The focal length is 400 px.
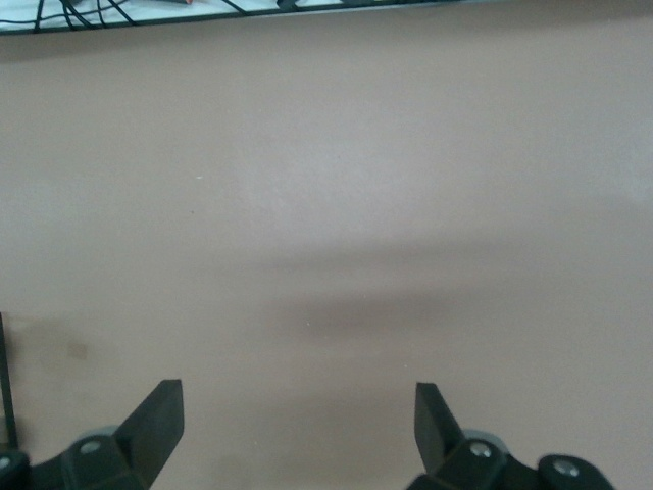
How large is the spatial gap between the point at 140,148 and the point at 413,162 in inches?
15.21

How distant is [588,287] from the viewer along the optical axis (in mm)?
555

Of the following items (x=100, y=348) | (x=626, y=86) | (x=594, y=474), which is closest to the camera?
(x=594, y=474)

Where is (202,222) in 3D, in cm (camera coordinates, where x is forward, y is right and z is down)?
(56.5, -18.1, -3.5)

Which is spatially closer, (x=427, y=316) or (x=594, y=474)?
(x=594, y=474)

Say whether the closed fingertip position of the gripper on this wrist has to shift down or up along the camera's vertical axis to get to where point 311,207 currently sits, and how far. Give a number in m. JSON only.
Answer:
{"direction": "up", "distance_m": 0.114}

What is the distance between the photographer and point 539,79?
1.741 ft

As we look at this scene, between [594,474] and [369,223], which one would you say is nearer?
[594,474]

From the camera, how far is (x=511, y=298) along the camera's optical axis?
561 mm

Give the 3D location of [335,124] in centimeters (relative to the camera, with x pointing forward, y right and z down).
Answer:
(54.6, 0.8, -16.9)

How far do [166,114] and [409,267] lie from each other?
405 mm

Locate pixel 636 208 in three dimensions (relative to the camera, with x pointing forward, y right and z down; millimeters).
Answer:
(543, 426, -53)

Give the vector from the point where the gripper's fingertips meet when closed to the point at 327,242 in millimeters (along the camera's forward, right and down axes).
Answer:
(398, 8, -66)

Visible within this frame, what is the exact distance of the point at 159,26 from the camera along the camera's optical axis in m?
0.539

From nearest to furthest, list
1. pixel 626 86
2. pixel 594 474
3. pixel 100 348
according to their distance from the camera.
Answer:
pixel 594 474, pixel 626 86, pixel 100 348

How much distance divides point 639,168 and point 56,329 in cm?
86.9

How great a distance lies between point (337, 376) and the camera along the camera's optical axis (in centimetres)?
58.1

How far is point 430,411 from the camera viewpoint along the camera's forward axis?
12.5 cm

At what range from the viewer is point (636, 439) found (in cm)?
57.5

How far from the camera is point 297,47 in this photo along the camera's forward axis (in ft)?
1.762

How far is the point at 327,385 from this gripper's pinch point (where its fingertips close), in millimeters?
444

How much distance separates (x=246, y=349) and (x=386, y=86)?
0.424m

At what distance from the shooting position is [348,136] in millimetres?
547

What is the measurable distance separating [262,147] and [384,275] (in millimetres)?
248

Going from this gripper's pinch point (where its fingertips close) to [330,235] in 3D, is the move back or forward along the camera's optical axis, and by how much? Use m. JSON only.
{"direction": "forward", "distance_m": 0.397}

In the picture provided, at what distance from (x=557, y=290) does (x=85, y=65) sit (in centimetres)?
73.8

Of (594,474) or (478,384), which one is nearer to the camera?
(594,474)
